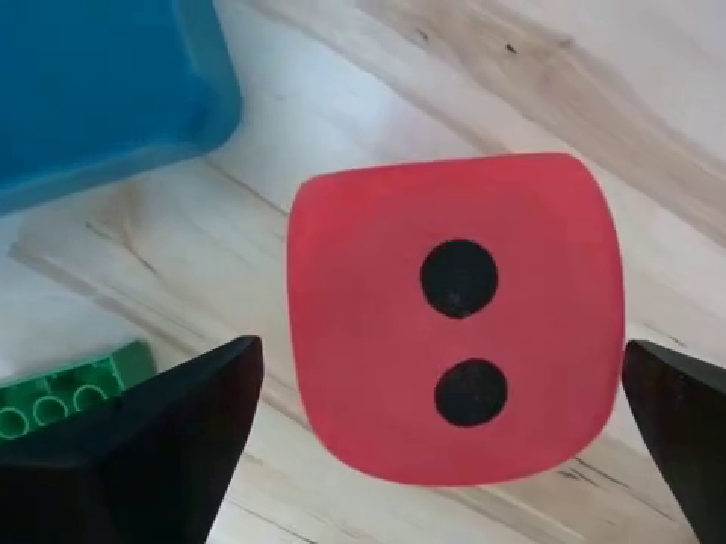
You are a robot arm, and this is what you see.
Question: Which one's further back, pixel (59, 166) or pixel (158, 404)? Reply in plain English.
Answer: Pixel (59, 166) is the farther one.

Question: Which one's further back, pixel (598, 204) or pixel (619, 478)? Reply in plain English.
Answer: Pixel (619, 478) is the farther one.

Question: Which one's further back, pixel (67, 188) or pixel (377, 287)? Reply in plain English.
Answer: Pixel (67, 188) is the farther one.

